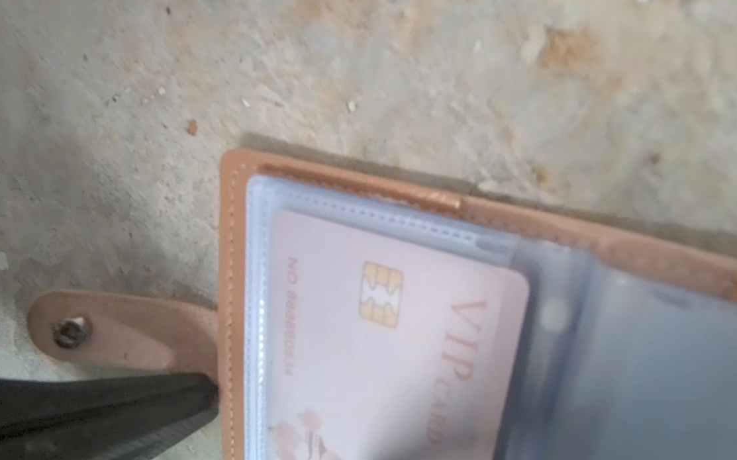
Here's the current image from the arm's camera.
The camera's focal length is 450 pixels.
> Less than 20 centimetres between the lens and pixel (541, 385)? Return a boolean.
true
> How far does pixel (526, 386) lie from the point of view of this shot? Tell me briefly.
Estimated at 8.1 centimetres.
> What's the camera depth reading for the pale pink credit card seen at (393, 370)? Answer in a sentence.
It's roughly 9.5 centimetres from the lens.
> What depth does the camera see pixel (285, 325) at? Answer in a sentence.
I'd say 11.0 centimetres.
